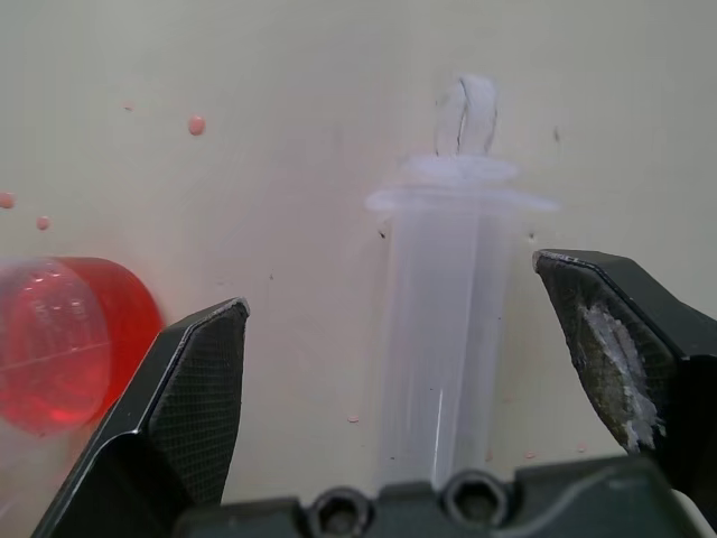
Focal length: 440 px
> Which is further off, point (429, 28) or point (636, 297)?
point (429, 28)
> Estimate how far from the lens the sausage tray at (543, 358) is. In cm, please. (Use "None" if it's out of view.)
None
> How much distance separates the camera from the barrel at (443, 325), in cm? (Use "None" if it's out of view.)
11 cm
